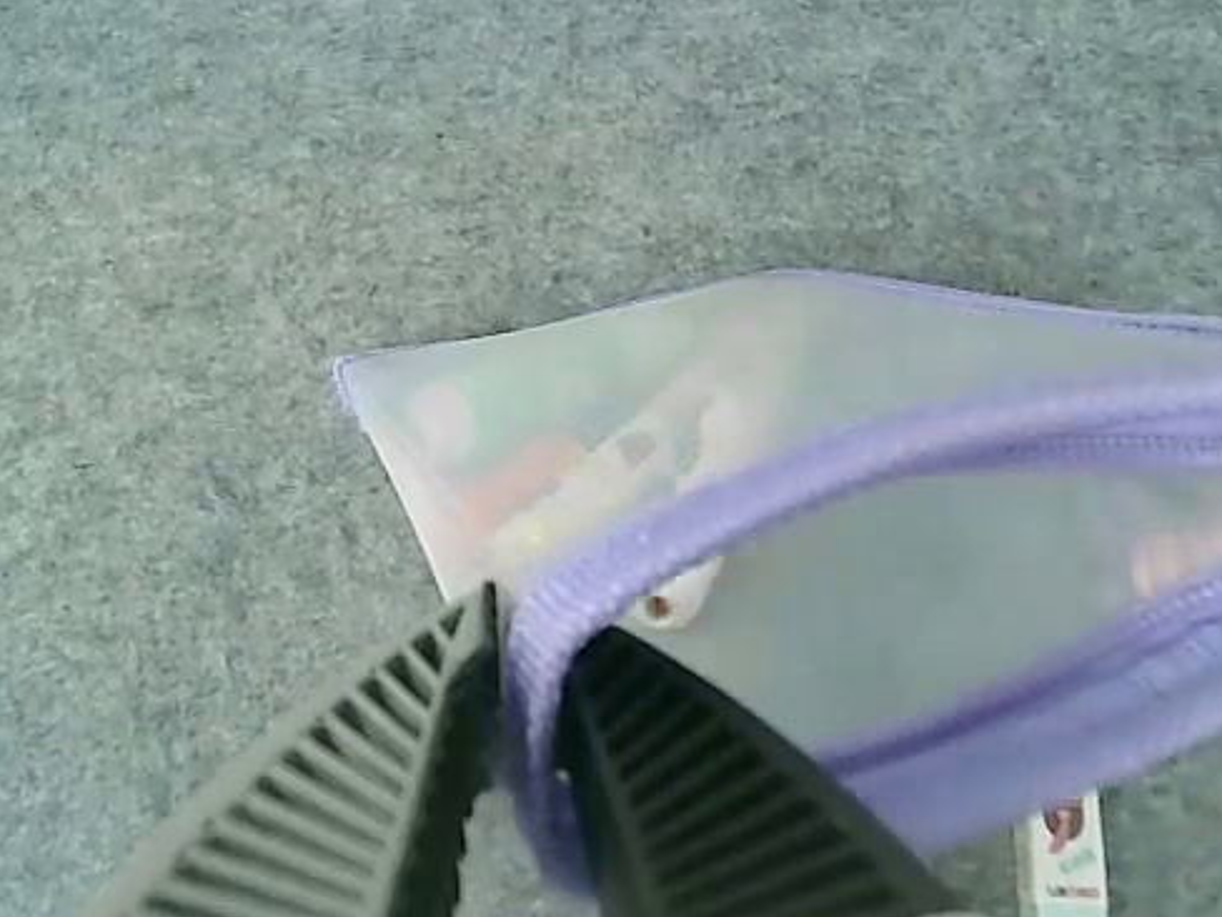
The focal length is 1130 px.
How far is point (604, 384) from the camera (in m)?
0.30
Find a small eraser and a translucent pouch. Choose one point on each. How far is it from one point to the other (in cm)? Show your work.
Small eraser: pixel (1060, 848), depth ≈ 26.3 cm
Translucent pouch: pixel (1000, 547), depth ≈ 27.9 cm
Offset across the image ≈ 6.8 cm
Depth offset = 27.9 - 26.3 = 1.6 cm
Straight-line distance = √(offset across the image² + depth offset²) = √(6.8² + 1.6²) = 7.0 cm
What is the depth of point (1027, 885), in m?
0.27
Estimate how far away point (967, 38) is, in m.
0.35
